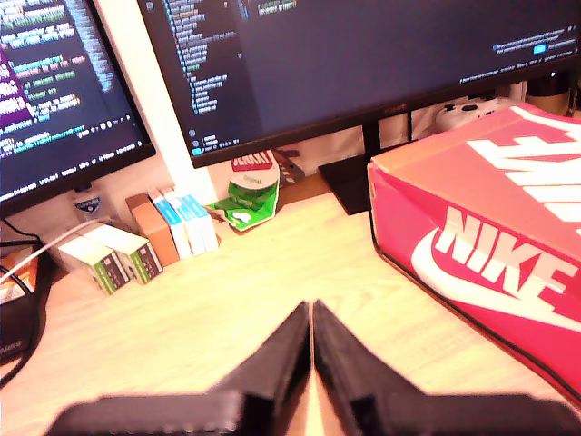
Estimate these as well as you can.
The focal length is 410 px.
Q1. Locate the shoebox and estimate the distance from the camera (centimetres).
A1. 490,236, 30.8 cm

